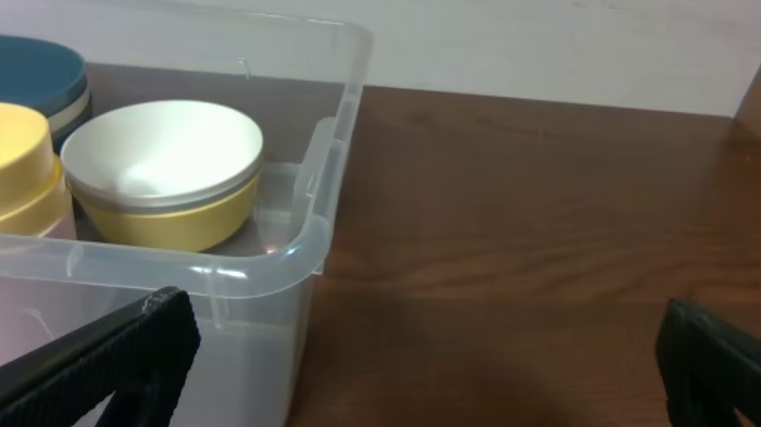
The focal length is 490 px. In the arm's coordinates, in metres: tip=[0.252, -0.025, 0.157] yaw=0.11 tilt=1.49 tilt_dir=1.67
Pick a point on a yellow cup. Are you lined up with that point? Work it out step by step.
Yellow cup: at (0, 156)
Going straight down, the gripper lands: below the picture
Offset right in the picture ≈ -0.179 m
Offset up in the picture ≈ 0.113 m
Picture right, in the arm's axes = (cos(yaw), sin(yaw)) = (cos(0.11), sin(0.11)) = (0.994, 0.110)
Picture up, in the arm's axes = (-sin(yaw), cos(yaw)) = (-0.110, 0.994)
Move = offset right × picture right + offset up × picture up = -0.179 × (0.994, 0.110) + 0.113 × (-0.110, 0.994) = (-0.190, 0.093) m
New position = tip + move = (0.252, -0.025) + (-0.190, 0.093) = (0.062, 0.068) m
Distance to move = √((-0.190)² + 0.093²) = 0.212 m
Lined up (within 0.02 m)? 0.212 ≥ 0.02, so no
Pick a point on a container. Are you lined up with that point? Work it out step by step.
Container: at (263, 63)
Going straight down, the gripper lands: below the picture
Offset right in the picture ≈ -0.119 m
Offset up in the picture ≈ 0.298 m
Picture right, in the arm's axes = (cos(yaw), sin(yaw)) = (cos(0.11), sin(0.11)) = (0.994, 0.110)
Picture up, in the arm's axes = (-sin(yaw), cos(yaw)) = (-0.110, 0.994)
Move = offset right × picture right + offset up × picture up = -0.119 × (0.994, 0.110) + 0.298 × (-0.110, 0.994) = (-0.151, 0.283) m
New position = tip + move = (0.252, -0.025) + (-0.151, 0.283) = (0.101, 0.258) m
Distance to move = √((-0.151)² + 0.283²) = 0.321 m
Lined up (within 0.02 m)? 0.321 ≥ 0.02, so no
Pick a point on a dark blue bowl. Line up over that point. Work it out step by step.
Dark blue bowl: at (24, 70)
Going straight down, the gripper lands: below the picture
Offset right in the picture ≈ -0.292 m
Offset up in the picture ≈ 0.275 m
Picture right, in the arm's axes = (cos(yaw), sin(yaw)) = (cos(0.11), sin(0.11)) = (0.994, 0.110)
Picture up, in the arm's axes = (-sin(yaw), cos(yaw)) = (-0.110, 0.994)
Move = offset right × picture right + offset up × picture up = -0.292 × (0.994, 0.110) + 0.275 × (-0.110, 0.994) = (-0.320, 0.241) m
New position = tip + move = (0.252, -0.025) + (-0.320, 0.241) = (-0.068, 0.216) m
Distance to move = √((-0.320)² + 0.241²) = 0.401 m
Lined up to begin with (within 0.02 m)? 0.401 ≥ 0.02, so no
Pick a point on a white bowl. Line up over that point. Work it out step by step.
White bowl: at (163, 153)
Going straight down, the gripper lands: below the picture
Offset right in the picture ≈ -0.181 m
Offset up in the picture ≈ 0.243 m
Picture right, in the arm's axes = (cos(yaw), sin(yaw)) = (cos(0.11), sin(0.11)) = (0.994, 0.110)
Picture up, in the arm's axes = (-sin(yaw), cos(yaw)) = (-0.110, 0.994)
Move = offset right × picture right + offset up × picture up = -0.181 × (0.994, 0.110) + 0.243 × (-0.110, 0.994) = (-0.207, 0.222) m
New position = tip + move = (0.252, -0.025) + (-0.207, 0.222) = (0.045, 0.197) m
Distance to move = √((-0.207)² + 0.222²) = 0.304 m
Lined up to begin with (within 0.02 m)? 0.304 ≥ 0.02, so no
